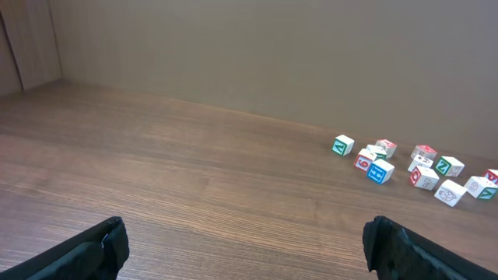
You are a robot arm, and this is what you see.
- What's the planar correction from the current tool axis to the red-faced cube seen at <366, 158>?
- 0.218 meters to the right, then 0.165 meters down
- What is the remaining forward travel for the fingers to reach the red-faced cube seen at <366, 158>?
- Roughly 0.339 meters
